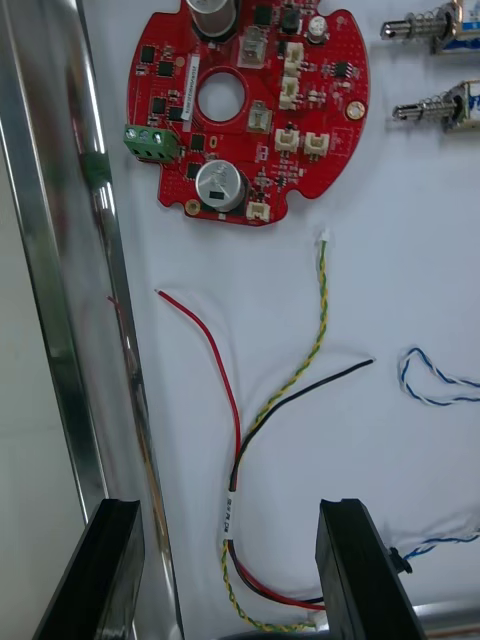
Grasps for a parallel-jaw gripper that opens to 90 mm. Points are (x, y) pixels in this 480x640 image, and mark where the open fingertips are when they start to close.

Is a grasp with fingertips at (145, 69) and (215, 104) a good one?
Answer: No

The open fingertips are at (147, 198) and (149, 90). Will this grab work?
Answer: Yes

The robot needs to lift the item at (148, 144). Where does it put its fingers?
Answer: [[154, 188], [155, 102]]

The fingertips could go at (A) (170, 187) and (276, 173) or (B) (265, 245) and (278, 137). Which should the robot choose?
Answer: A

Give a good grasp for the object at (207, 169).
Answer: [[188, 224], [262, 154]]

